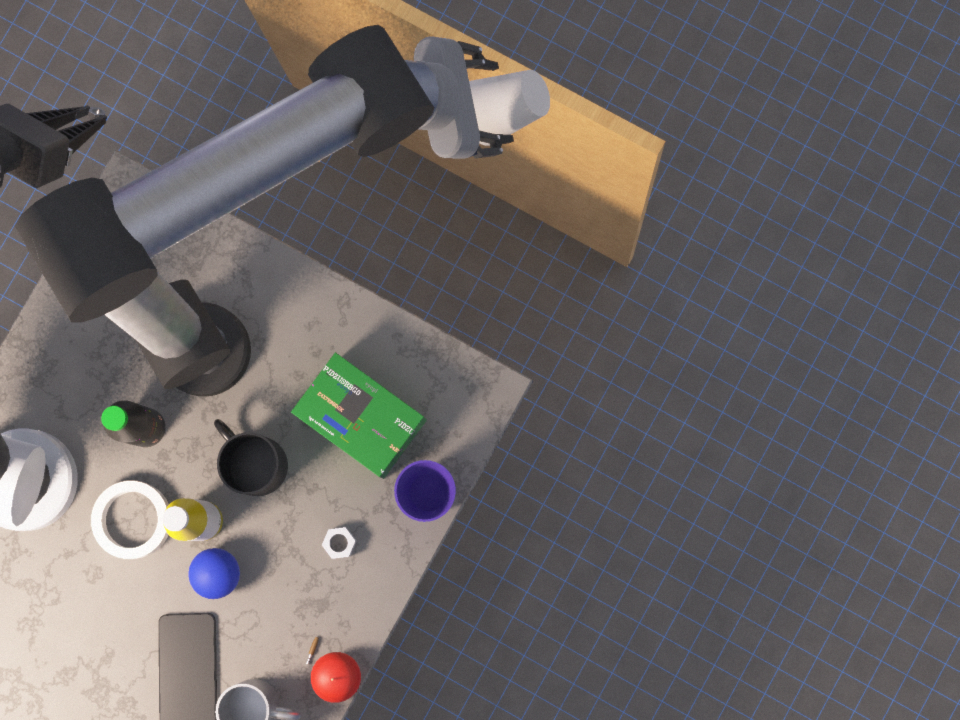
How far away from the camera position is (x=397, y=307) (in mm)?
2286

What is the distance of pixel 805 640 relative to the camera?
2.869 meters

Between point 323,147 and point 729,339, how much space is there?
135.2 centimetres

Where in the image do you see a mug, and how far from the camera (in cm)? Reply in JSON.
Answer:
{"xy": [250, 462], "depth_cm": 226.7}

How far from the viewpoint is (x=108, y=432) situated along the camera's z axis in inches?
84.76

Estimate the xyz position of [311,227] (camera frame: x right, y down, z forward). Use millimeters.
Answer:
(-296, -233, 2982)

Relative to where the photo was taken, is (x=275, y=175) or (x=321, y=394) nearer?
(x=275, y=175)

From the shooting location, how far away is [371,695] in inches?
113.74

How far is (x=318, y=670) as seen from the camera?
2.185 m

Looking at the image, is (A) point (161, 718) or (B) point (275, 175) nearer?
(B) point (275, 175)

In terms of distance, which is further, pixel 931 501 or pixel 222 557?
pixel 931 501

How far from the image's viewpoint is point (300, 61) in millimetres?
2759

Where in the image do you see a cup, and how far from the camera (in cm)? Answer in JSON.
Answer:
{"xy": [424, 491], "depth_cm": 225.3}

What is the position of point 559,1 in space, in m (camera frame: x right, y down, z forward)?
(0.141, -0.635, 3.008)

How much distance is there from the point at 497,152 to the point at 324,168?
1.093 m

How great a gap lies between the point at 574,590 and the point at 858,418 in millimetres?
568

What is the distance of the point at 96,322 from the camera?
90.58 inches

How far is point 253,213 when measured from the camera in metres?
2.989

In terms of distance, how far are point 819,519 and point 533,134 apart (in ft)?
3.070
